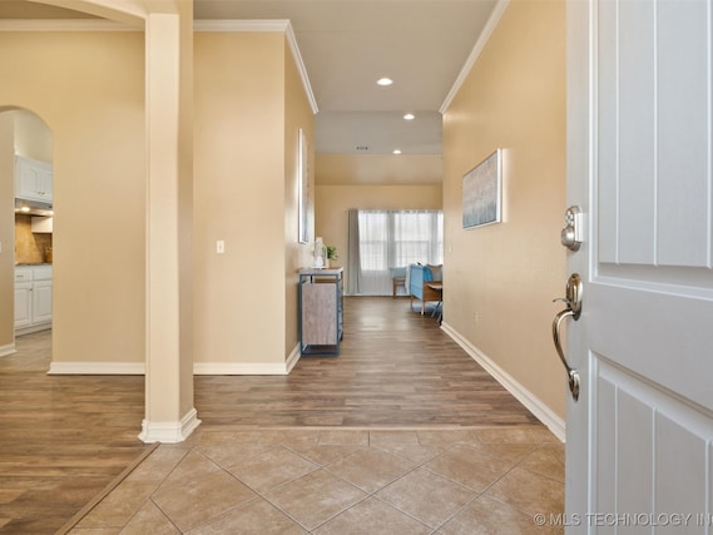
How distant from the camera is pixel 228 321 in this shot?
3520 millimetres

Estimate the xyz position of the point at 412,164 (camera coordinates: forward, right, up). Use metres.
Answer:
(9.60, 1.36, 2.46)

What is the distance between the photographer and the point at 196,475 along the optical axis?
188 cm

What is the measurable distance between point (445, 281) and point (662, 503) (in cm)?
472

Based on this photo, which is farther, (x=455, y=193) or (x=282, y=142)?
(x=455, y=193)

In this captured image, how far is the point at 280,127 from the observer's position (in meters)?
3.49

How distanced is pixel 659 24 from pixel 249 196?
3.20 meters

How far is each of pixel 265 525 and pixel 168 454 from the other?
2.75 feet

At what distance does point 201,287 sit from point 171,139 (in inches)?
61.6

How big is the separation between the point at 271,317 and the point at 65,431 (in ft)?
5.19

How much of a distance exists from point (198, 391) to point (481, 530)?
2267mm

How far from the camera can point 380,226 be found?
1001 centimetres

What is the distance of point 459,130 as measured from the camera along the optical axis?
446cm

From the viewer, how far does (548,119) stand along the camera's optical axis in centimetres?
230

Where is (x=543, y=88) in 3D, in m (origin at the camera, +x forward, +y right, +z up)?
(2.36, 1.11, 1.06)

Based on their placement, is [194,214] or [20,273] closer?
[194,214]

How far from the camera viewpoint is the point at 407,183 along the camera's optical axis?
9.92m

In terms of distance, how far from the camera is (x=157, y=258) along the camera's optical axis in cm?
228

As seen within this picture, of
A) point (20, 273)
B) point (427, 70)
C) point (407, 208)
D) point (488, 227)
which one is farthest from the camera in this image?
point (407, 208)

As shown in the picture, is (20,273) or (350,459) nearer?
(350,459)

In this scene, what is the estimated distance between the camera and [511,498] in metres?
1.68

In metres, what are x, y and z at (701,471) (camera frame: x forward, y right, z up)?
(0.55, 0.48, -0.28)

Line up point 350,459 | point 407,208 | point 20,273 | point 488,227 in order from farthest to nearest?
1. point 407,208
2. point 20,273
3. point 488,227
4. point 350,459
